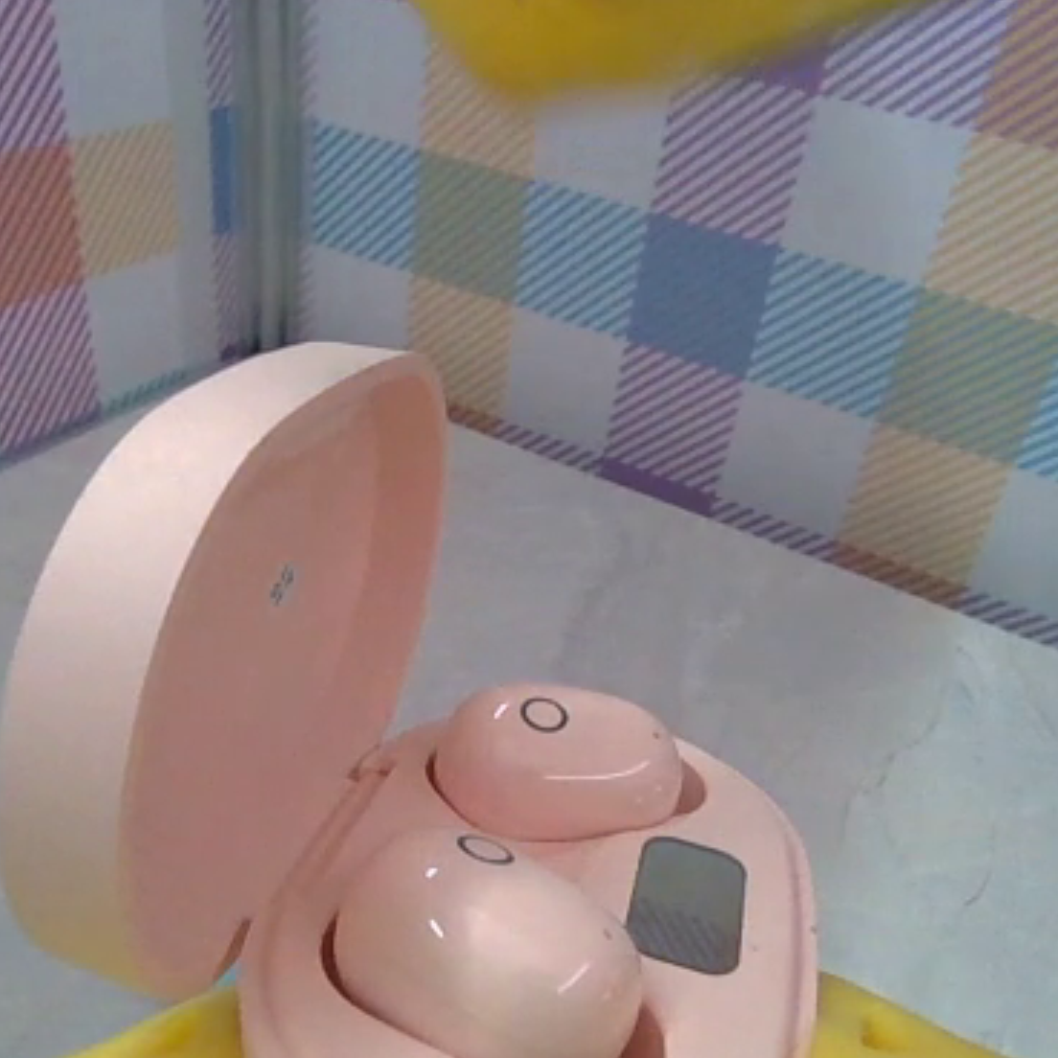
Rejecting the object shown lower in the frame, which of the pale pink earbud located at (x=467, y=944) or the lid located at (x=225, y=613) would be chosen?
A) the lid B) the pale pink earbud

A

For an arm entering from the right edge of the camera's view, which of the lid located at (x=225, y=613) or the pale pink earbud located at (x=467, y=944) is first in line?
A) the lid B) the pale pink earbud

B

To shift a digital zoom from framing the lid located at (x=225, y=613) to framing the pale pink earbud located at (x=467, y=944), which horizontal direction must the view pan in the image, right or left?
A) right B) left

A

